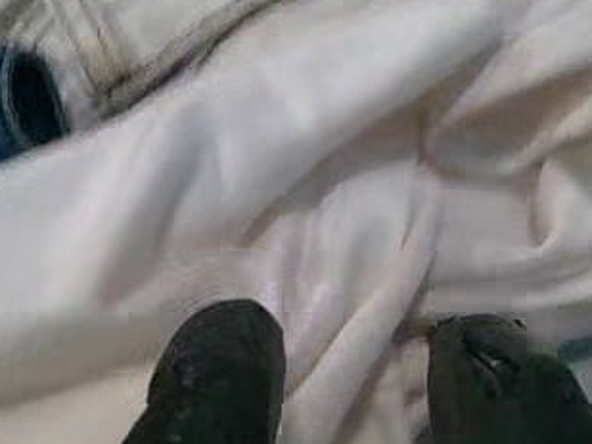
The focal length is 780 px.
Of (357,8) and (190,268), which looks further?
(357,8)

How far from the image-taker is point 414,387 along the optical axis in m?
0.125

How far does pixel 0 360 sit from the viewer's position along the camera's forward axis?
0.368ft

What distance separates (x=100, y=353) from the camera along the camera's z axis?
0.114 metres

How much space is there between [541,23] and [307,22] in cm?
7.4

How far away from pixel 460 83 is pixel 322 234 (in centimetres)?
3.5

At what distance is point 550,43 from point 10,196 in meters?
0.087

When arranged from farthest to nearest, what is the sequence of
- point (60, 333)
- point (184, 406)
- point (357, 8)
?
point (357, 8)
point (60, 333)
point (184, 406)

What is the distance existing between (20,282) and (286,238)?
0.133 feet

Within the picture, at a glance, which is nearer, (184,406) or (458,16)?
(184,406)

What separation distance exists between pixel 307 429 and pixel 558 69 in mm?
67

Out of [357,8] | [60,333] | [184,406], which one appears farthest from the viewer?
[357,8]

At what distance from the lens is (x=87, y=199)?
118 millimetres

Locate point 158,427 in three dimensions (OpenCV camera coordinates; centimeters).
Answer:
(-1.2, 1.9, 7.0)

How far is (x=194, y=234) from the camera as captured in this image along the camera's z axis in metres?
0.120

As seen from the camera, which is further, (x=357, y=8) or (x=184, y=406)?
(x=357, y=8)

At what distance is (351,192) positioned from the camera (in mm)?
130

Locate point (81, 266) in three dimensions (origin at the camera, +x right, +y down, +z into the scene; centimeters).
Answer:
(-3.1, 0.7, 11.4)

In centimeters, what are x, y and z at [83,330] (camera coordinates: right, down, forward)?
(-3.1, 1.6, 11.3)

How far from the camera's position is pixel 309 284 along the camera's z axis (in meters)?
0.124

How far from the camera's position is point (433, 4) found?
0.438 feet

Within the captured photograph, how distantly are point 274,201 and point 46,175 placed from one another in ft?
0.116

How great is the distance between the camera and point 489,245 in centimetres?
12.8
